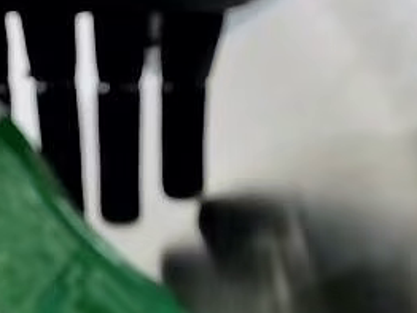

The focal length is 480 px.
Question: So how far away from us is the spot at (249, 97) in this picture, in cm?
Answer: Around 14.1 cm.

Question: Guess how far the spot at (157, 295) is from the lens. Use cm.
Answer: Around 9.6 cm.

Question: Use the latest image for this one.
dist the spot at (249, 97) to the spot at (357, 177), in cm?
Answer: Around 4.0 cm.

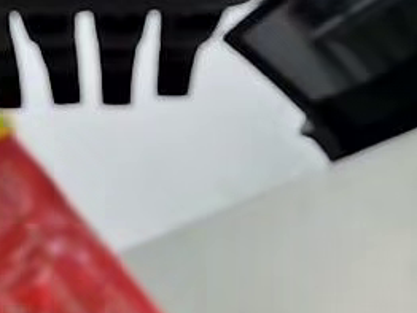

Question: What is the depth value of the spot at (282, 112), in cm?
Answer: Around 138.4 cm.

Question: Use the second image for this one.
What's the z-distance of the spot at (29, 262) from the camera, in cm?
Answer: Around 12.1 cm.

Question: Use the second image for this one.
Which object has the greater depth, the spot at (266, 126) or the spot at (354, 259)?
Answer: The spot at (266, 126).

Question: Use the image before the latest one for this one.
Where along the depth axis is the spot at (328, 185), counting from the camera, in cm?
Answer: Around 11.5 cm.

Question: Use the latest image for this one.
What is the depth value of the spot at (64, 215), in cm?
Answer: Around 13.6 cm.

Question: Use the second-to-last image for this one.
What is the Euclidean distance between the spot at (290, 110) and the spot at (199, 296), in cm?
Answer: Around 5.3 cm.

